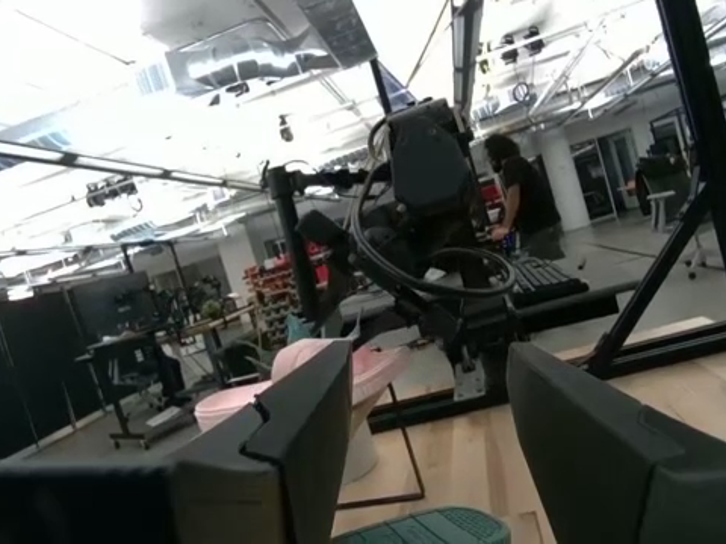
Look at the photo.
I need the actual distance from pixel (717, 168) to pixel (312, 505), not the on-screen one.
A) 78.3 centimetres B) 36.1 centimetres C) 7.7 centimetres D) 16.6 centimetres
A
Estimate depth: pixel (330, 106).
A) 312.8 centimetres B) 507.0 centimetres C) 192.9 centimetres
B
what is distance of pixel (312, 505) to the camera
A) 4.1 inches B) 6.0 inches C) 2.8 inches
C
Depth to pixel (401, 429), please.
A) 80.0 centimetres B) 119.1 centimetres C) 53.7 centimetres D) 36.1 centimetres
A
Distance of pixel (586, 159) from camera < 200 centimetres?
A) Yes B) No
B
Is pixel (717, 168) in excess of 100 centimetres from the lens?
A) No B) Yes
A
